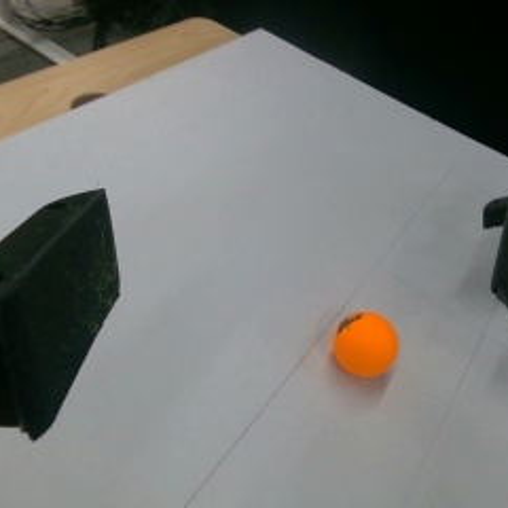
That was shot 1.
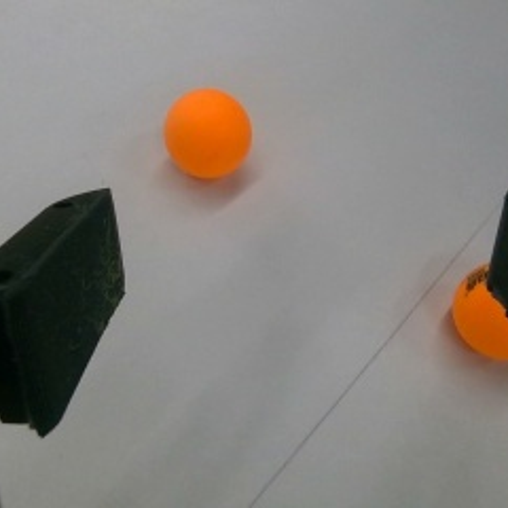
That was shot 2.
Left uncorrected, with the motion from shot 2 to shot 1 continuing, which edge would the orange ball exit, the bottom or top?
bottom
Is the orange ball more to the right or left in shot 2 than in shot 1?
left
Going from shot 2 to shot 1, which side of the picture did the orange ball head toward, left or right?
right
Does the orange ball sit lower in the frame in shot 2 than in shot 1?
no
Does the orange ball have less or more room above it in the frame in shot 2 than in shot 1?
less
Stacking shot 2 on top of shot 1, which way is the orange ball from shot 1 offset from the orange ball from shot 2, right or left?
right
